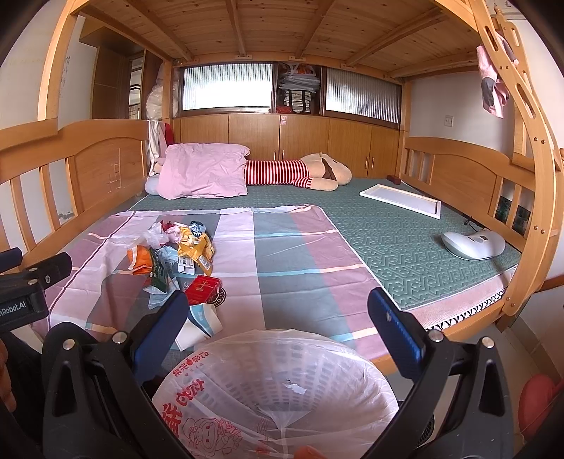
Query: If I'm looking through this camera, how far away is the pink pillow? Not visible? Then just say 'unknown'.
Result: 1078 millimetres
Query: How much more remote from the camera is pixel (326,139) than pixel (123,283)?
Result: 1127 millimetres
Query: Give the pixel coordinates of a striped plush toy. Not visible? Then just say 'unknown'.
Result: (300,171)
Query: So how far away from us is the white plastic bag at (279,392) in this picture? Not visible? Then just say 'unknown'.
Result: 294 millimetres
